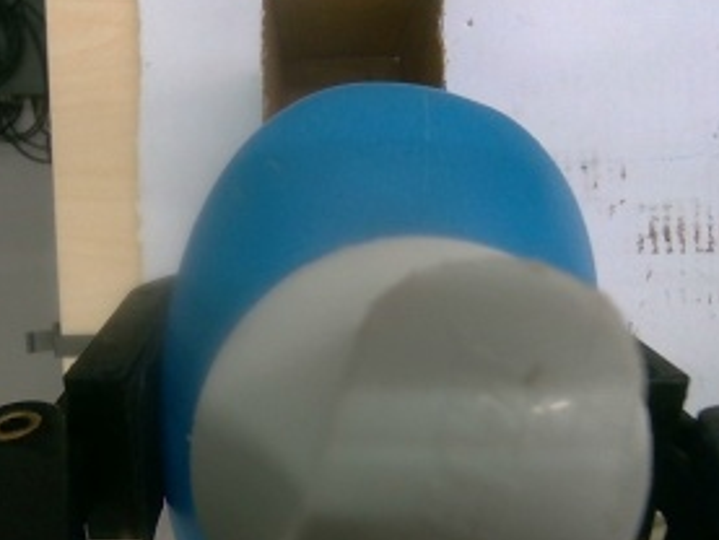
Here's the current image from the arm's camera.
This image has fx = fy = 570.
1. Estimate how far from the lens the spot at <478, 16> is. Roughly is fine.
19 inches.
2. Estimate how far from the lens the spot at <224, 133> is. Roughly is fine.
19 inches.
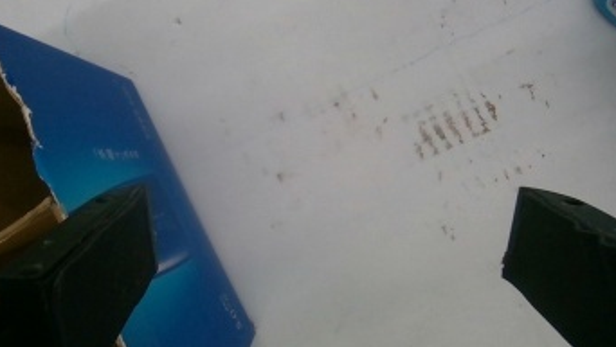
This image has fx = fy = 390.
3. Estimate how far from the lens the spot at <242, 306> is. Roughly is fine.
13 inches.
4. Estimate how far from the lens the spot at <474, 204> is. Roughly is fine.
13 inches.
